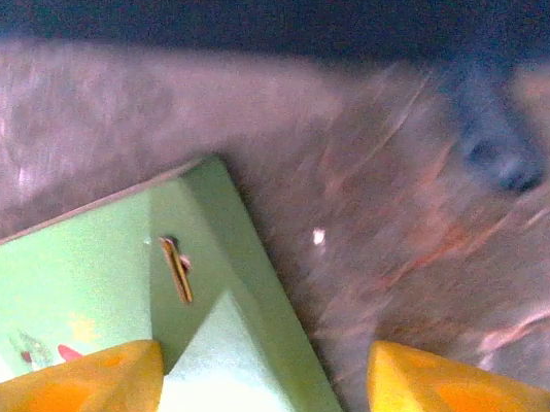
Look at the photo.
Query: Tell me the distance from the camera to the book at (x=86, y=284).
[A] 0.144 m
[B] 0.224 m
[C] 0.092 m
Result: [C]
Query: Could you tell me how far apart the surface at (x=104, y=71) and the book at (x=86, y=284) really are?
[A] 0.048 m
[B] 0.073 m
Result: [A]
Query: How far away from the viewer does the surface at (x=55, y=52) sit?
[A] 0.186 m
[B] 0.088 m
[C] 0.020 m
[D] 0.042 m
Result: [B]
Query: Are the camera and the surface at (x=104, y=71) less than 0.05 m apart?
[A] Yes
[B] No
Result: [B]
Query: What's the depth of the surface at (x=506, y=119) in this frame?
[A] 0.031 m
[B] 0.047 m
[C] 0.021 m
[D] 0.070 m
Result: [D]
